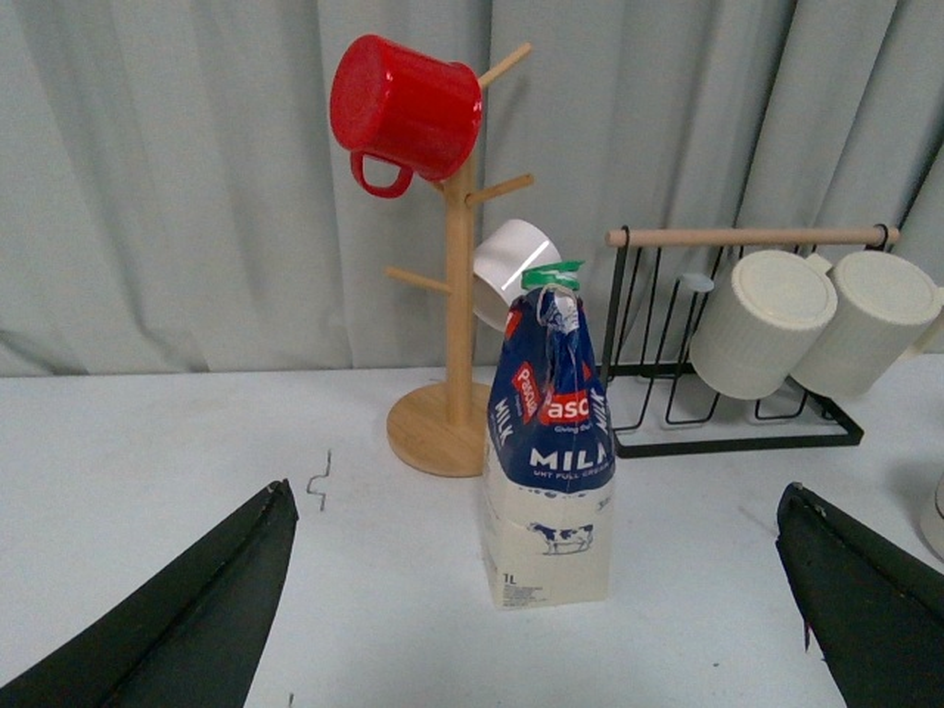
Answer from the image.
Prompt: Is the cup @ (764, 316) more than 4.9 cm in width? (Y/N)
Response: Y

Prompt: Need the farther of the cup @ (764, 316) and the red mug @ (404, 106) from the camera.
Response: The cup

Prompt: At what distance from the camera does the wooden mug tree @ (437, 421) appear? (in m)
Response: 0.520 m

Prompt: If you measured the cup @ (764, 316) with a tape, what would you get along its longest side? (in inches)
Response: 4.6 in

